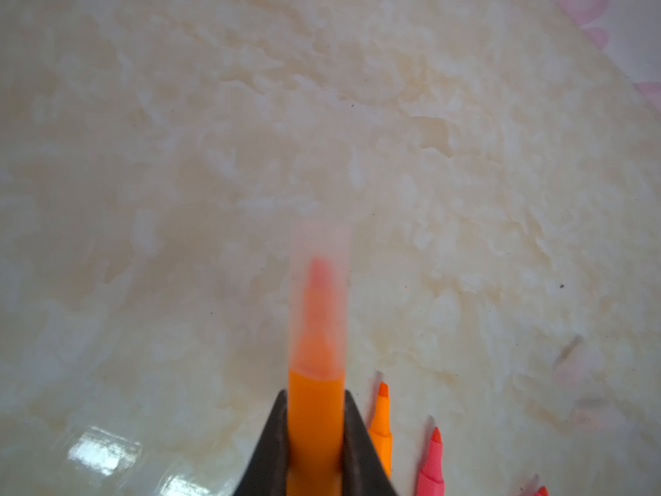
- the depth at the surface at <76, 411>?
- 12.6 cm
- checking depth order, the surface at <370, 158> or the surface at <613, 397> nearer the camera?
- the surface at <370, 158>
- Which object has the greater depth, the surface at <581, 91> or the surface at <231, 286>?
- the surface at <581, 91>
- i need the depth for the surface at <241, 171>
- 16.9 cm
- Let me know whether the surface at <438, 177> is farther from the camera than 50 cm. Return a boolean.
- false
